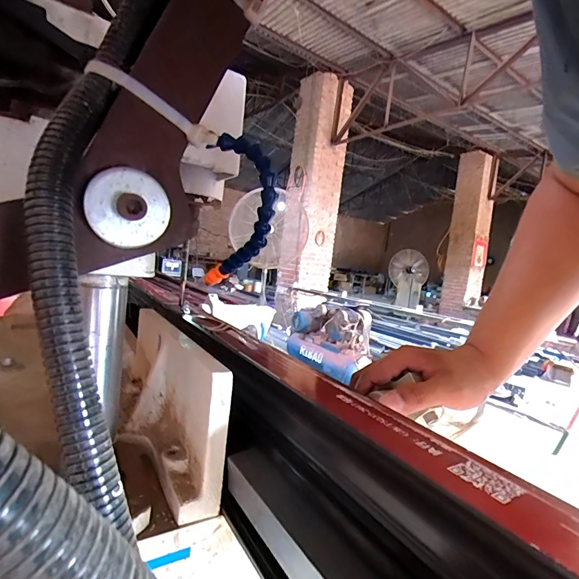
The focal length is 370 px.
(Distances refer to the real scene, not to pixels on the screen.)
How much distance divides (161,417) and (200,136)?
0.766 ft

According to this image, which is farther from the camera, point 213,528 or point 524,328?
point 524,328

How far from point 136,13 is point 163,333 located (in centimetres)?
22.6

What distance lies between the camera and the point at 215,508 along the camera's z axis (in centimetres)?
22.4

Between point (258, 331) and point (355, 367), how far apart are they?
6.656 feet

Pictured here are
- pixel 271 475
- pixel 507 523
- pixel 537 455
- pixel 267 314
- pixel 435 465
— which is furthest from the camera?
pixel 537 455

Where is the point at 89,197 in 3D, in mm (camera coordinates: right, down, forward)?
(-70, -32, 127)

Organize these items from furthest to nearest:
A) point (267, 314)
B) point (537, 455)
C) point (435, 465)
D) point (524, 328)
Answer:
point (537, 455)
point (267, 314)
point (524, 328)
point (435, 465)

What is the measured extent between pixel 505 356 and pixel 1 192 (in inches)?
15.87

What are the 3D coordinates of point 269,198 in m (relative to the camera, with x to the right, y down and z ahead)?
(-0.017, -0.078, 0.312)

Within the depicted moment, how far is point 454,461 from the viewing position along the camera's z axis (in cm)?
16.4

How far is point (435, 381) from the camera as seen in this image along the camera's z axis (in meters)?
0.324

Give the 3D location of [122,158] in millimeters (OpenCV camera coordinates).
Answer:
(-62, -48, 135)

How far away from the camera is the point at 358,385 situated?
367mm

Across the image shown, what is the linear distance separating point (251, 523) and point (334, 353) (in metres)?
2.788

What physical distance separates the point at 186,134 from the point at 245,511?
0.193 metres

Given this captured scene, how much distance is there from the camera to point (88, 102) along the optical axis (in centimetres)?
12.9

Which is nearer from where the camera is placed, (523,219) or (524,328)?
(524,328)

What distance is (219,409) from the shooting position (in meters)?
0.216

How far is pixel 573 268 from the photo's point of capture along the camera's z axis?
0.366 m

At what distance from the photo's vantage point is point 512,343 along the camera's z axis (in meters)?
0.358

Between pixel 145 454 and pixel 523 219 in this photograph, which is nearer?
pixel 145 454

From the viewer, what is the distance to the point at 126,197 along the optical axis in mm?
134
